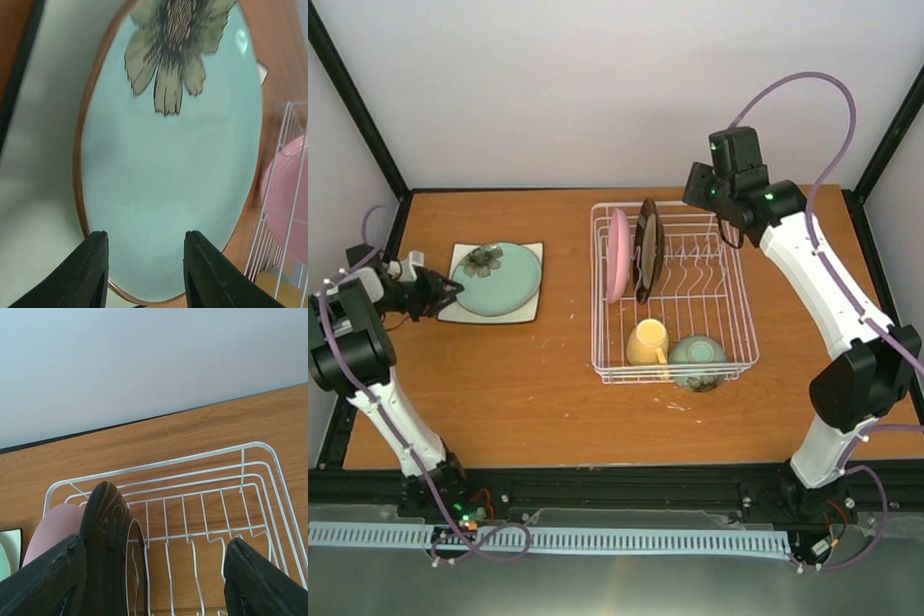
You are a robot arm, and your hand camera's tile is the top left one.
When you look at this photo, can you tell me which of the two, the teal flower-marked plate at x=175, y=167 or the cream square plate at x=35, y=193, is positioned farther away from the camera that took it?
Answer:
the teal flower-marked plate
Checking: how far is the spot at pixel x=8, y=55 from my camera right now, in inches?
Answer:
~3.7 in
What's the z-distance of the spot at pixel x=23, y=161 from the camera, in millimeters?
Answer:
~102 mm
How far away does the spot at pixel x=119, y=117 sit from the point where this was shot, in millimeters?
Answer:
~116 mm
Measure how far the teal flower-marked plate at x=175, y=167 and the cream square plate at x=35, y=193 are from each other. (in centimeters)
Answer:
~8.8 cm
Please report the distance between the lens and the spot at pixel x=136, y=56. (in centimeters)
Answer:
~11.6 cm
